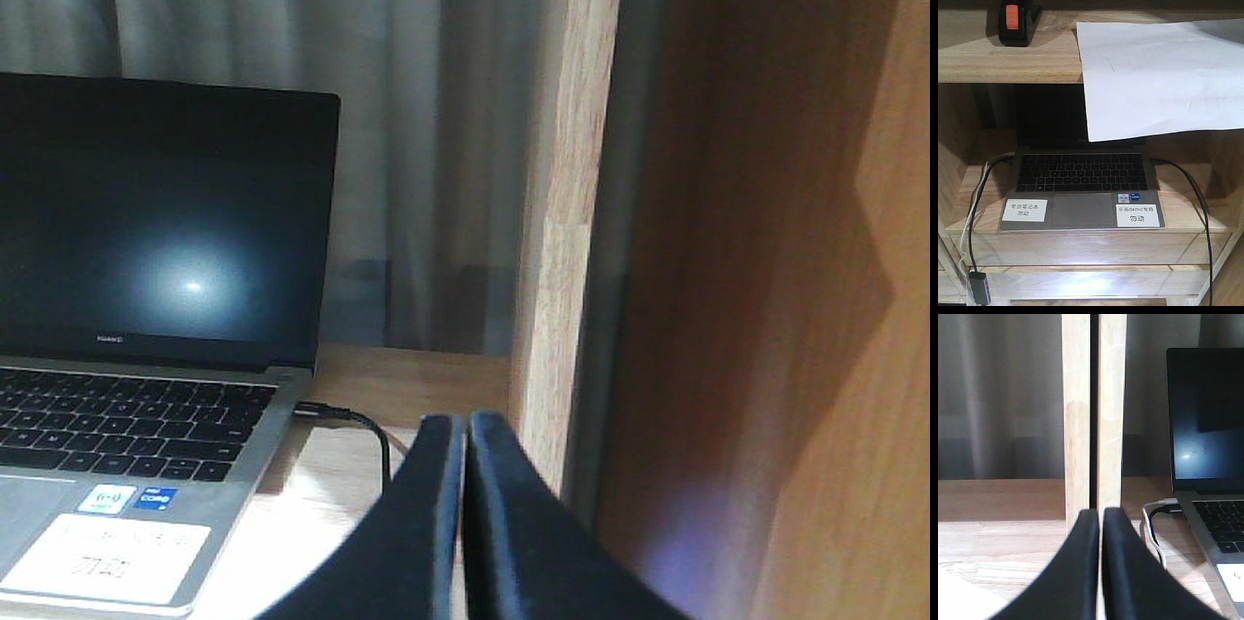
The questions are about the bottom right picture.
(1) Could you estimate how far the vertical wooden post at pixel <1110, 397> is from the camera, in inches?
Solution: 10 in
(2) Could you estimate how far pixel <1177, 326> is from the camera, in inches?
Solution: 23 in
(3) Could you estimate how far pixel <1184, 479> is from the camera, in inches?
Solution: 21 in
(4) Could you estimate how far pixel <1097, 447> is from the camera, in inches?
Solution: 11 in
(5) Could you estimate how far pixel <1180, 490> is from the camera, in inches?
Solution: 21 in
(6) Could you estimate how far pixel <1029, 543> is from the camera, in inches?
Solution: 17 in
